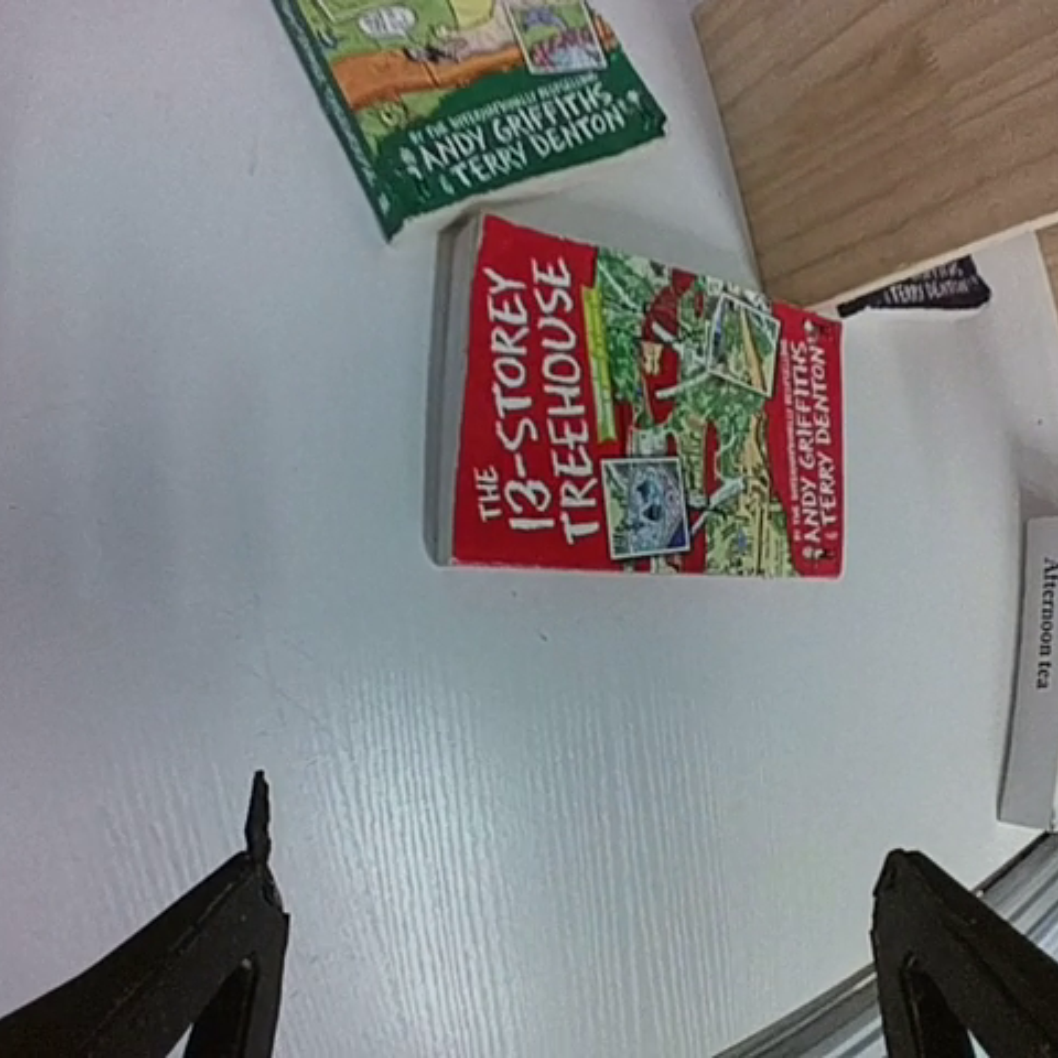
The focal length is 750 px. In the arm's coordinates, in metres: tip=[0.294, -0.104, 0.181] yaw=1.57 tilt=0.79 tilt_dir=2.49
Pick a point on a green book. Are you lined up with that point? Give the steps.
Green book: at (457, 100)
Spot straight below the gripper: (324, 738)
Error right in the picture ≈ 0.025 m
Error up in the picture ≈ 0.241 m
Picture right, in the arm's axes = (cos(yaw), sin(yaw)) = (cos(1.57), sin(1.57)) = (0.001, 1.000)
Picture up, in the arm's axes = (-sin(yaw), cos(yaw)) = (-1.000, 0.001)
Move = error right × picture right + error up × picture up = 0.025 × (0.001, 1.000) + 0.241 × (-1.000, 0.001) = (-0.241, 0.025) m
New position = tip + move = (0.294, -0.104) + (-0.241, 0.025) = (0.053, -0.079) m
Length of the move = √((-0.241)² + 0.025²) = 0.242 m
Lined up (within 0.02 m)? 0.242 ≥ 0.02, so no
